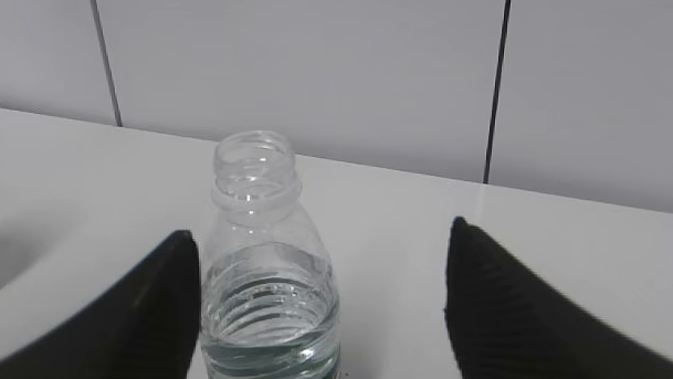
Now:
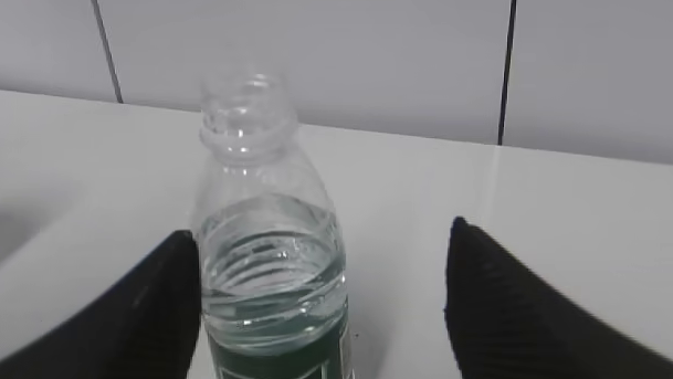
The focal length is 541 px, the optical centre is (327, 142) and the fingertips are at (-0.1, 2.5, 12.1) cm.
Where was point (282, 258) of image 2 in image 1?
[280, 304]
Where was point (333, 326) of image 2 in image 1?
[326, 372]
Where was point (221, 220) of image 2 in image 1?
[225, 267]
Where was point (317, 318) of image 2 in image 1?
[312, 362]
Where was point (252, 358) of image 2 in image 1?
out of view
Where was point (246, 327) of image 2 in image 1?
[245, 369]
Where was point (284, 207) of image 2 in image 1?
[284, 254]
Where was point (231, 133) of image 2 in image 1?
[241, 197]
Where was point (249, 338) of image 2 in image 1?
out of view
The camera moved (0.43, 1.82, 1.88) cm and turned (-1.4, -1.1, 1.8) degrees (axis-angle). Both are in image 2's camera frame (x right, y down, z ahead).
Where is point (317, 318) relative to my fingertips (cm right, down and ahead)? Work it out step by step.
Match in image 1: (312, 362)
Lens distortion: small
Corrected for the turn = (312, 362) rotated by (1.4, 1.1, -1.8) degrees = (329, 347)
Parallax in y = 347 − 318 = 29 px
Pixels from centre = 347 − 142 = 205 px
Depth = (focal length × move down − pixels from centre × move ahead) / parallax = (541 × 1.82 − 205 × 1.88) / 29 = (984.62 − 385.4) / 29 = 599.22 / 29 = 20.7 cm
Right of the camera = (x − centre x) × depth / focal length = (317 − 327) × 20.7 / 541 = -0.4 cm
Down from the camera = (y − centre y) × depth / focal length = (318 − 142) × 20.7 / 541 = 6.7 cm
From the fingertips = (right, down, depth) − fingertips = (-0.4, 6.7, 20.7) − (-0.1, 2.5, 12.1) = (-0.3, 4.2, 8.6) cm
Would the fingertips close on that exact spot? no
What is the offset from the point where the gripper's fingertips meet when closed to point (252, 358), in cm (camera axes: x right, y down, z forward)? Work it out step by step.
Match in image 1: out of view, so can't triangulate
Depth ≈ 20.1 cm
Right of the camera = (x − centre x) × depth / focal length = (252 − 327) × 20.1 / 541 = -2.8 cm
Down from the camera = (y − centre y) × depth / focal length = (358 − 142) × 20.1 / 541 = 8.0 cm
From the fingertips = (right, down, depth) − fingertips = (-2.8, 8.0, 20.1) − (-0.1, 2.5, 12.1) = (-2.7, 5.5, 8.0) cm
Would the fingertips close on that exact spot? no
